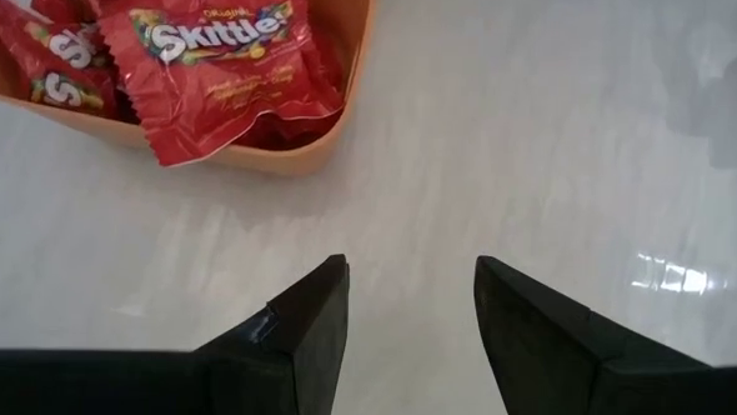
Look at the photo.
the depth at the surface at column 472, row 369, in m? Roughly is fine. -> 0.20 metres
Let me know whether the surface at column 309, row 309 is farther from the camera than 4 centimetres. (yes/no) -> yes
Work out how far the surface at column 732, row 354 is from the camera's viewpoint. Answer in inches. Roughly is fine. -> 9 inches
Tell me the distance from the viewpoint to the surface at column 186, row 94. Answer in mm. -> 146 millimetres
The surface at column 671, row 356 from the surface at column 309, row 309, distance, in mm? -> 56 millimetres
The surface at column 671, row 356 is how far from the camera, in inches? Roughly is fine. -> 2 inches
